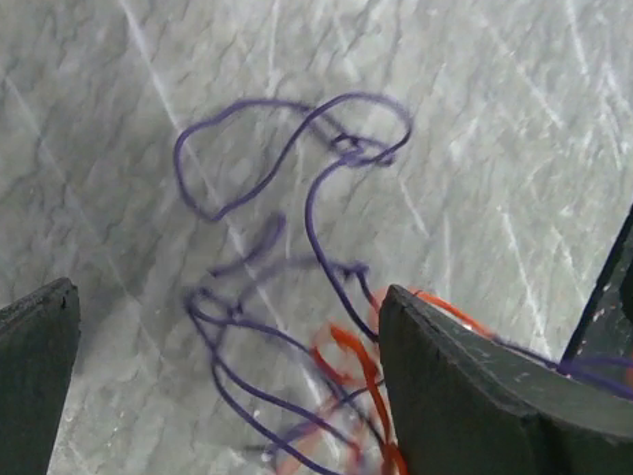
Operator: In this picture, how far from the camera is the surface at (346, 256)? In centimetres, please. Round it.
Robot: 23 centimetres
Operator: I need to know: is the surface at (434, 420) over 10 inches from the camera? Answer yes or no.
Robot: No
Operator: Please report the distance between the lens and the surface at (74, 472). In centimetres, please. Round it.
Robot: 17 centimetres
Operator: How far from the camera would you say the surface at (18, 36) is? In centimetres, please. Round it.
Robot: 15 centimetres
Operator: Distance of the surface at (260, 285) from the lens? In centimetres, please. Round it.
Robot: 20 centimetres
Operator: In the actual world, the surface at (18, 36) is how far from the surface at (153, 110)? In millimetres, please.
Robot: 43 millimetres
